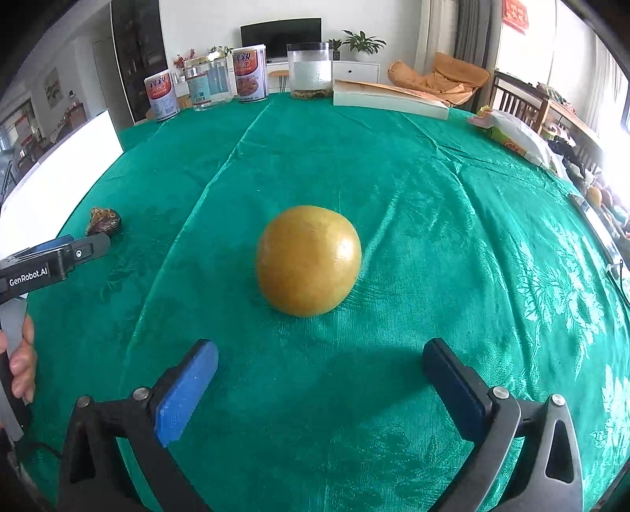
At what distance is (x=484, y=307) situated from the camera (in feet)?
0.40

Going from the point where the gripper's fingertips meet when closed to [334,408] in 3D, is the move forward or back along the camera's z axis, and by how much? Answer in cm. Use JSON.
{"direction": "back", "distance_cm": 3.4}

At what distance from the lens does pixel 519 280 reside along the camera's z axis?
0.13 metres

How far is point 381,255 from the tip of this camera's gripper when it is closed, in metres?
0.06

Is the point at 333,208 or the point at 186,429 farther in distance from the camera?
the point at 333,208

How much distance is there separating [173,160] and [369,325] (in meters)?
0.29

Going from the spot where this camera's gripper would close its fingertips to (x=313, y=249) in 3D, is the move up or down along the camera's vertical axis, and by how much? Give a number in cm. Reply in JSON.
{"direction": "up", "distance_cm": 4.5}

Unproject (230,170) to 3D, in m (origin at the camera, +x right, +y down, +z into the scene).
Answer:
(-0.085, -0.096, 0.208)

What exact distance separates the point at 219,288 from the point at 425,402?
4.94 inches

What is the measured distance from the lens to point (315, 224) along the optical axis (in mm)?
100

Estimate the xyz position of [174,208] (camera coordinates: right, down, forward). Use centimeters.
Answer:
(-12.6, -5.4, 17.9)

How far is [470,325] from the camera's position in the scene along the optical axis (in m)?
0.12

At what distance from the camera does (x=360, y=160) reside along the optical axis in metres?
0.21

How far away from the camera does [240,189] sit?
18.9 cm

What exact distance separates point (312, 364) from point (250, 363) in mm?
30

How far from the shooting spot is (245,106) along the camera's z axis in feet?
1.16

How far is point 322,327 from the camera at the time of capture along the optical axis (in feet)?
0.39

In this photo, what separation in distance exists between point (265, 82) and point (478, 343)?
513mm

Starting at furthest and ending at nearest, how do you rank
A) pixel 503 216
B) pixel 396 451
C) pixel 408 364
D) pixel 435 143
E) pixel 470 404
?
pixel 435 143 → pixel 503 216 → pixel 408 364 → pixel 396 451 → pixel 470 404

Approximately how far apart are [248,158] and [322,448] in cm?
24.7

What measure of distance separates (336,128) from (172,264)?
24.3 cm

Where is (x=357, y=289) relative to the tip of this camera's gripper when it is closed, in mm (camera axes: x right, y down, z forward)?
(20, -26, 2)

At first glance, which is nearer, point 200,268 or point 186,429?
point 186,429

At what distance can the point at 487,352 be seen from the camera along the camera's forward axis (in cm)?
10.5

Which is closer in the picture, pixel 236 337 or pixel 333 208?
pixel 236 337

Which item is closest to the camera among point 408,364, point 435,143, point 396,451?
point 396,451

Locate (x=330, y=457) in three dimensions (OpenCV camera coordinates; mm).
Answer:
(5, 81, 81)
